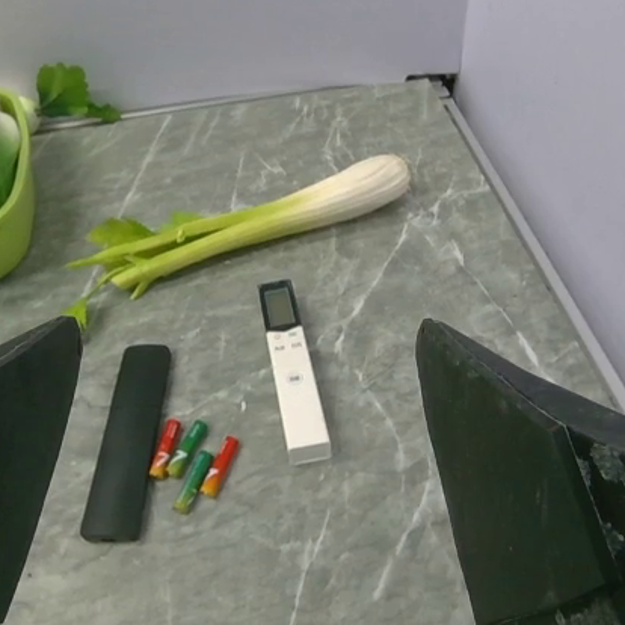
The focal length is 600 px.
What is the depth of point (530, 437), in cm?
8.5
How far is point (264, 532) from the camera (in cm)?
38.0
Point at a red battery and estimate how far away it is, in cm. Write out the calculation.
Pixel: (213, 485)
Edge pixels: (208, 494), (232, 438)
Size in the image = sqrt((232 - 208)**2 + (494 - 438)**2) = 61 px
True size ~ 4.0 cm
Depth = focal length * true size / size in the image = 600 * 4.0 / 61 = 39.3 cm
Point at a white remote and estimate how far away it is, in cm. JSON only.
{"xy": [304, 420], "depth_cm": 40.5}
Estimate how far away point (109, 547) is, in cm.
38.4
